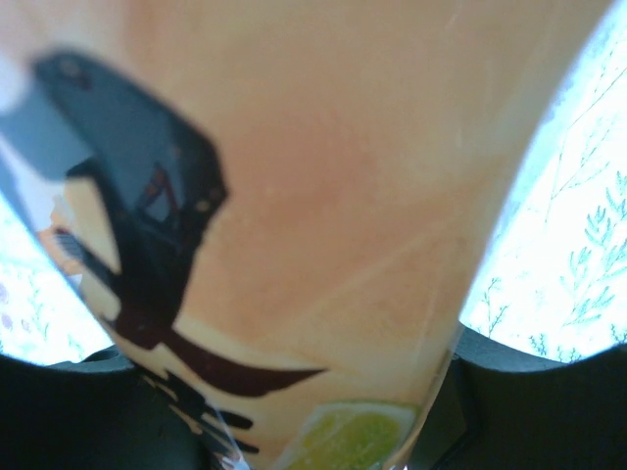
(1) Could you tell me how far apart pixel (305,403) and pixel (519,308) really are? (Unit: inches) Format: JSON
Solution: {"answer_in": 9.9}
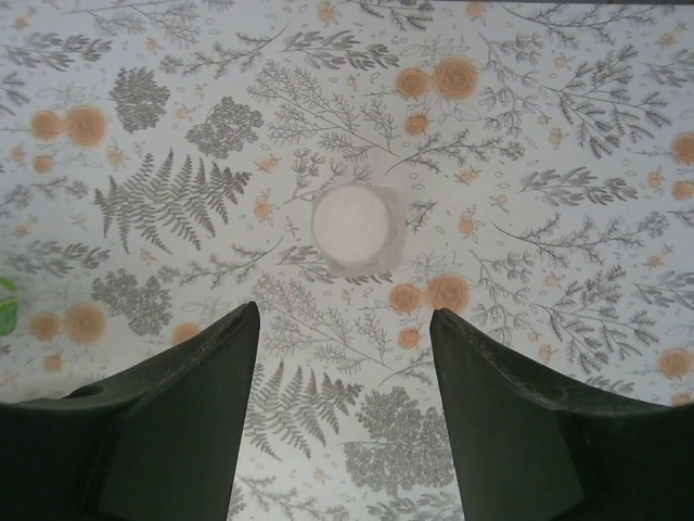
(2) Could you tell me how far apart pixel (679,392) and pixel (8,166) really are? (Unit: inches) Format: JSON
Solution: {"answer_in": 27.0}
